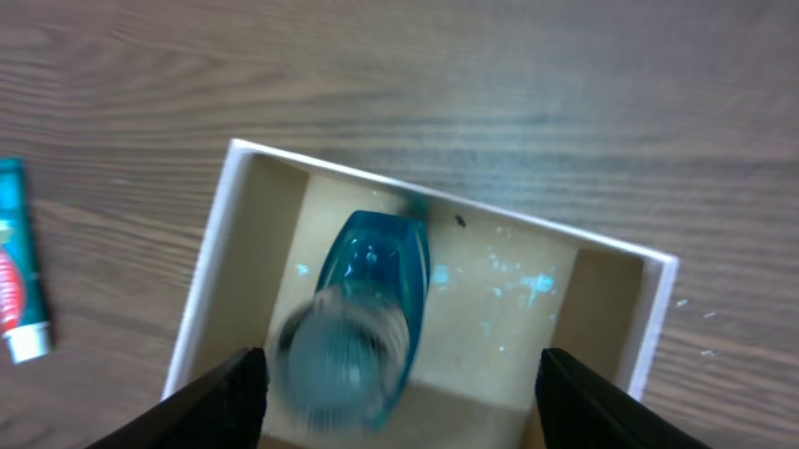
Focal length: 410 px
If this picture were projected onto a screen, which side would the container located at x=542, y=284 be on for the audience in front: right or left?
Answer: right
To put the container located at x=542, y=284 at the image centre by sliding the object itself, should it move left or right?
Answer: left
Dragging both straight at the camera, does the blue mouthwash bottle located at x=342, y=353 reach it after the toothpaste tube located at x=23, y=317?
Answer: no
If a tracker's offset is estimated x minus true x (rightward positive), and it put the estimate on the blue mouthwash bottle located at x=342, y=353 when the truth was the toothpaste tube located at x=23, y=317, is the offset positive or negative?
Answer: positive
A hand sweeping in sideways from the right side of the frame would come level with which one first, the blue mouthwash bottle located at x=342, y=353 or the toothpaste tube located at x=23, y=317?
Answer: the blue mouthwash bottle
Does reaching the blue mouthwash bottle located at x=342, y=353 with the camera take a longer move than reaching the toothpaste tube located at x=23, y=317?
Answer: no
